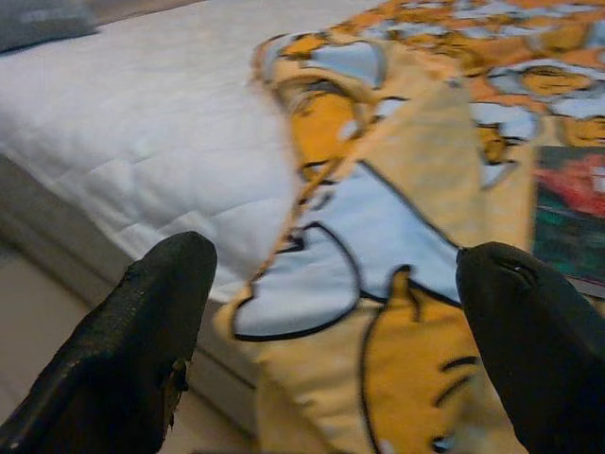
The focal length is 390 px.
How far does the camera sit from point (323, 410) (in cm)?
29.6

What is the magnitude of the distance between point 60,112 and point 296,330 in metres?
0.645

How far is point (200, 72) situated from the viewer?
31.23 inches

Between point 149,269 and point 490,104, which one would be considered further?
point 490,104

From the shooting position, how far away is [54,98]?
0.730 m

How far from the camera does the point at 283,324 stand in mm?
318

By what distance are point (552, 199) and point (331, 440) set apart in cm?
30.3

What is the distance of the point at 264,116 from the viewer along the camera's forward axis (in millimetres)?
599

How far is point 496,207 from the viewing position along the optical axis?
0.381 metres

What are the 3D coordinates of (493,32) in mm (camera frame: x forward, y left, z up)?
(871, -421, 444)

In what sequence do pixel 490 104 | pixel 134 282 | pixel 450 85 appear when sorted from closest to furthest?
pixel 134 282 < pixel 450 85 < pixel 490 104

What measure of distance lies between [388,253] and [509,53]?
0.629 meters

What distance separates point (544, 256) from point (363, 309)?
0.161 m

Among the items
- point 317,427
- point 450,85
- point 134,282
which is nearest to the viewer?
point 134,282

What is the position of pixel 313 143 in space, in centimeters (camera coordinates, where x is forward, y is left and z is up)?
(45.1, -0.6, 9.9)

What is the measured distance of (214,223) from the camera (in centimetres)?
46.7

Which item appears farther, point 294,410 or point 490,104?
point 490,104

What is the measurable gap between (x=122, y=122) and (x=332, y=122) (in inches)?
14.80

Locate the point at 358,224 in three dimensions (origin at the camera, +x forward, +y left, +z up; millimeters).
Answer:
(332, -43, 3)

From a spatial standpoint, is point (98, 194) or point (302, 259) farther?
point (98, 194)

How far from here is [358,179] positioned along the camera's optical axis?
0.352 m

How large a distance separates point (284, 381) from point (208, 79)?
2.072 ft

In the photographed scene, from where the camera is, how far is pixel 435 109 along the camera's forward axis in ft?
1.349
